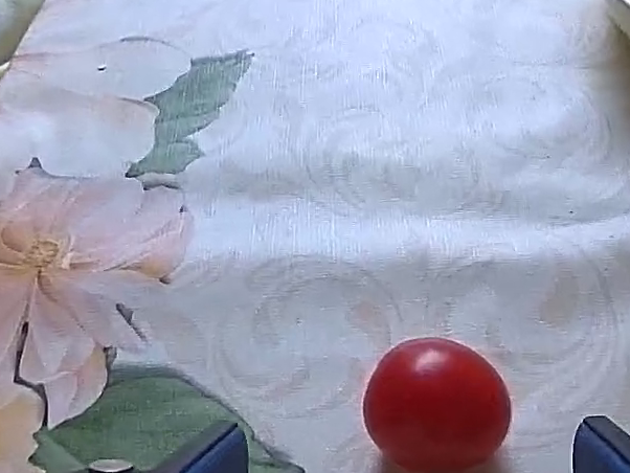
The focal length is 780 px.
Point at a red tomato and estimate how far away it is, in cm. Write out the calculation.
Location: (435, 404)
Edge pixels: (362, 407), (511, 407)
Apparent span = 511 - 362 = 149 px
Real span ≈ 3.2 cm
Distance from the camera = focal length * real span / apparent span = 780 * 3.2 / 149 = 16.8 cm
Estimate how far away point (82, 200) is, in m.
0.231
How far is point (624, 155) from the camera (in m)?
0.241
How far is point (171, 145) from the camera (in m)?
0.246
